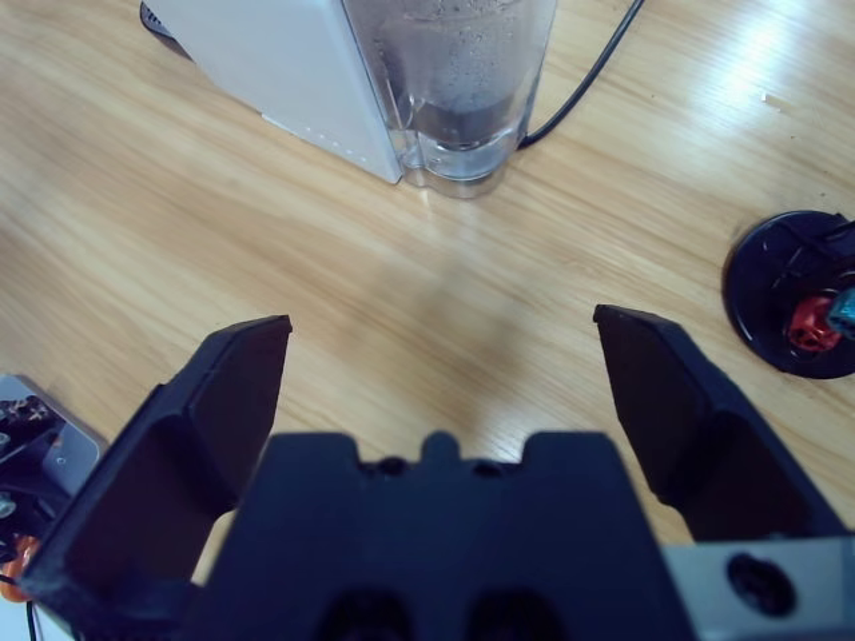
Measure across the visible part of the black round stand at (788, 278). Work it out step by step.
Real span ≈ 10.5 cm
Edges: (788, 212), (788, 371)
Span in the image = 371 - 212 = 159 px
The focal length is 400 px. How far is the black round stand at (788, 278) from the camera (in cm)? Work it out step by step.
Depth = focal length × real span / span in the image = 400 × 10.5 / 159 = 26.4 cm
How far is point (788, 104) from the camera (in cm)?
27.5
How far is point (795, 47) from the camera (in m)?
0.280
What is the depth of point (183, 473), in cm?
7.6
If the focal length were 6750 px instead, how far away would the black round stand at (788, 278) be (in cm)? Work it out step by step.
Depth = focal length × real span / span in the image = 6750 × 10.5 / 159 = 445.8 cm
